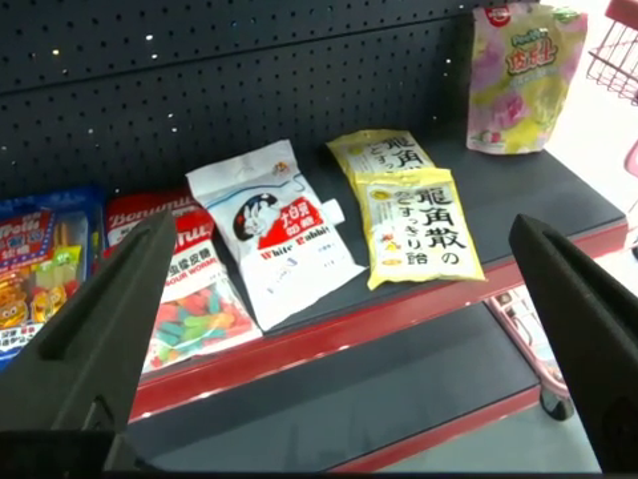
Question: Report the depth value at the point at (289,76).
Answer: 58.9 centimeters

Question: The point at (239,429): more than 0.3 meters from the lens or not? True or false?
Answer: true

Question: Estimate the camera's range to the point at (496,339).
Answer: 90.3 centimeters

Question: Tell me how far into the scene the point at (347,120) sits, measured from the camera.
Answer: 67.0 centimeters

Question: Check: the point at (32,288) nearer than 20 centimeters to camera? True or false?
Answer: false

